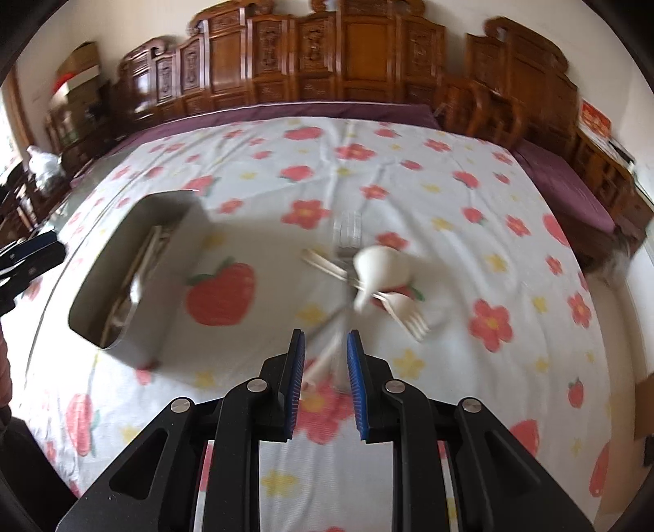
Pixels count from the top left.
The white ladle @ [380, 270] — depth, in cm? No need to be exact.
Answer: 22 centimetres.
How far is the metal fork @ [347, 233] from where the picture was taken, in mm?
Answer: 279 millimetres.
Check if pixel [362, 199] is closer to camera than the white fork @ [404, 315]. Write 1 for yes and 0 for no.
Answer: 0
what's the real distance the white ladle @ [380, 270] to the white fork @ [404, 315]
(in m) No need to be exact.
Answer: 0.05 metres.
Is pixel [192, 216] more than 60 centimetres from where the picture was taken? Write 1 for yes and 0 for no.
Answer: 0
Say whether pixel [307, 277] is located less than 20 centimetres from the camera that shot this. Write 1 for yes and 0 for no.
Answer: 0
